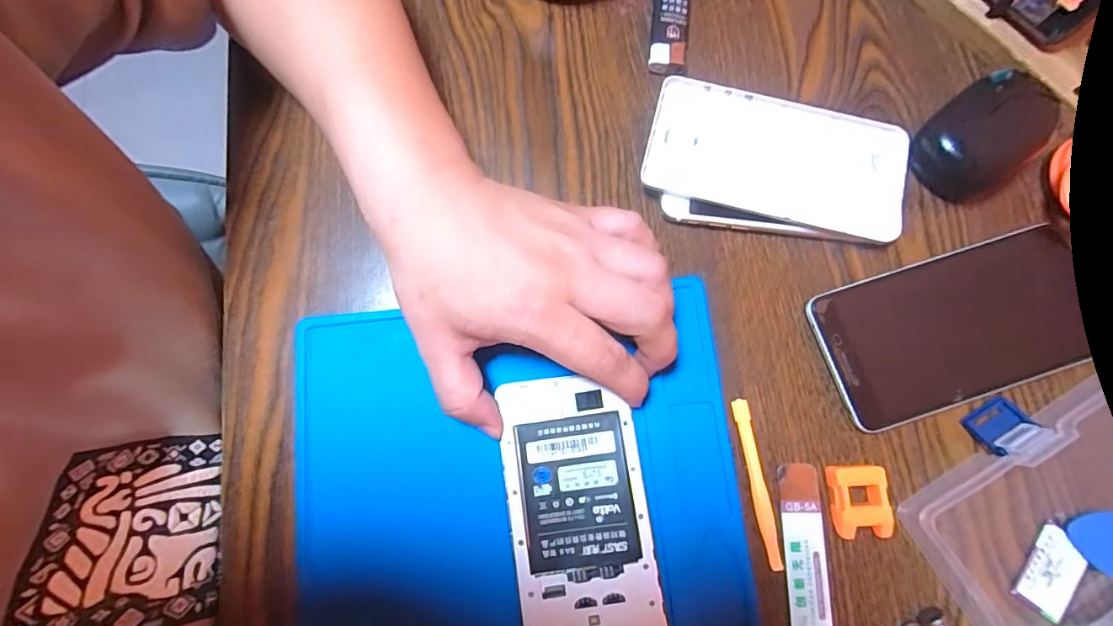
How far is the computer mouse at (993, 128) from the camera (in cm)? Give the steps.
Edge pixels: (925, 188), (1044, 83)
True size ≈ 9.2 cm
Size in pixels = √((1044 − 925)² + (188 − 83)²) = 159 px
Focal length ≈ 490 px
Depth = focal length × true size ÷ size in pixels = 490 × 9.2 ÷ 159 = 28.4 cm
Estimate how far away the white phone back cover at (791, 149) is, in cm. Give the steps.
Edge pixels: (650, 132), (905, 190)
True size ≈ 15.3 cm
Size in pixels = √((905 − 650)² + (190 − 132)²) = 262 px
Depth = focal length × true size ÷ size in pixels = 490 × 15.3 ÷ 262 = 28.6 cm
